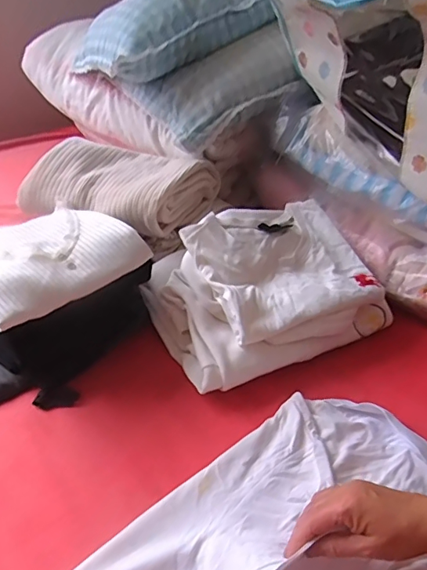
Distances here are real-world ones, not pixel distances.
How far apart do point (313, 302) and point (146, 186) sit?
305mm

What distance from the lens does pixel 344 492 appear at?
418 millimetres

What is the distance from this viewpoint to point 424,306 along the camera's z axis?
0.715 meters

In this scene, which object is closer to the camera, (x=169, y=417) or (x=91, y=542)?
(x=91, y=542)

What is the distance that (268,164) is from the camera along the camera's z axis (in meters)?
0.870

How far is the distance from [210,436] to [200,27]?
0.627 m

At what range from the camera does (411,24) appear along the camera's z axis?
0.575 metres

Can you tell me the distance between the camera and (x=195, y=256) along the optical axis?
2.276 feet

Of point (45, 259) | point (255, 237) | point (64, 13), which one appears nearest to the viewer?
point (45, 259)

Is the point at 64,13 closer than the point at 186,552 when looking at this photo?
No

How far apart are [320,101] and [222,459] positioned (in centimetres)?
56.9

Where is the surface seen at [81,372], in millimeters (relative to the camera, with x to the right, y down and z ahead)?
(-186, 128, 681)

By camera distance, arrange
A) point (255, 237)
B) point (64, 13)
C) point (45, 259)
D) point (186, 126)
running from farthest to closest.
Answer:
point (64, 13) → point (186, 126) → point (255, 237) → point (45, 259)

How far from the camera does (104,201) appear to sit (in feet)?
2.573

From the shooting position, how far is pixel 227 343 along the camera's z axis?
2.116 ft

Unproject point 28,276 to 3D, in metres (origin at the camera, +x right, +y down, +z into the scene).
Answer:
(-0.219, -0.006, 0.591)

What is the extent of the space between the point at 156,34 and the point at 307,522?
725 millimetres

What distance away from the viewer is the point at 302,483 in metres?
0.531

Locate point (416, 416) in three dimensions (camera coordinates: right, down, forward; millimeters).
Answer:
(266, 174, 607)

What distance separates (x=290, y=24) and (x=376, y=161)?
22.3 centimetres

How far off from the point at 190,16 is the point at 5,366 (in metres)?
0.608

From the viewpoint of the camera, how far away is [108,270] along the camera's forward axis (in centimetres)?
64.0

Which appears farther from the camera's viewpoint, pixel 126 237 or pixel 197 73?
pixel 197 73
